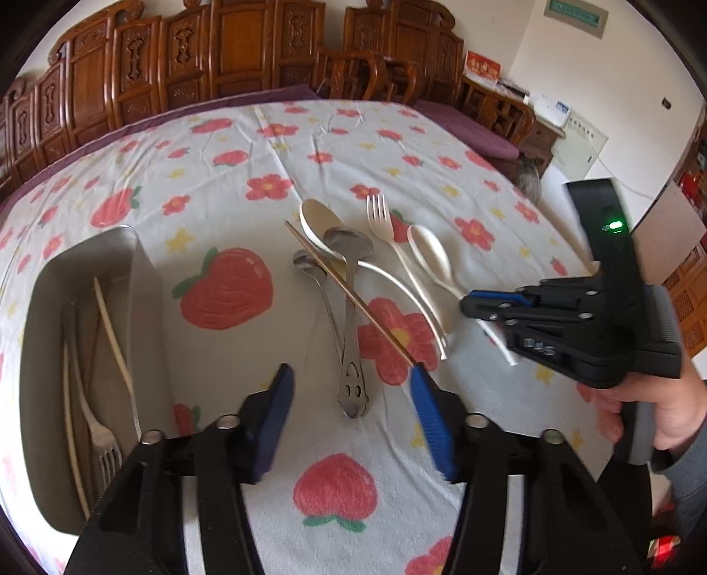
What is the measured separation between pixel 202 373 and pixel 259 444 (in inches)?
4.48

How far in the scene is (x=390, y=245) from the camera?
0.827ft

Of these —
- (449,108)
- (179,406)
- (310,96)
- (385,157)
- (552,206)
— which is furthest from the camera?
(552,206)

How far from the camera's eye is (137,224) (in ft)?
0.714

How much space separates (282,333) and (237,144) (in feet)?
1.032

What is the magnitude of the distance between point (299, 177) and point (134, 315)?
0.790ft

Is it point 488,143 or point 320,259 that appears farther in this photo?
point 488,143

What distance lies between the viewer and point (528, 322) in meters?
0.144

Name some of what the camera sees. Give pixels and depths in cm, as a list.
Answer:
- smiley-cut steel spoon (351, 310): 19.9 cm
- flowered tablecloth (248, 146): 32.6 cm

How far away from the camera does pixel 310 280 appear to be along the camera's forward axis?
214mm

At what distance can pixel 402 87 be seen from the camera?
0.691 meters

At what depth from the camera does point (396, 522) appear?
0.125 m

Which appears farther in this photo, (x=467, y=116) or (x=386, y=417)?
(x=467, y=116)

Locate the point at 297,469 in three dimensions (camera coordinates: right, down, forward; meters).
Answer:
(-0.033, 0.100, 0.137)

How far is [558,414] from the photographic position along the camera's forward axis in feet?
0.589

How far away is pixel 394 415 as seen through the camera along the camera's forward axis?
166 mm

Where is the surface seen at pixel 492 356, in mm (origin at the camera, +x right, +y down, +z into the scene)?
(116, 46, 203)

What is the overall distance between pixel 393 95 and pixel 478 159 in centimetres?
48.8
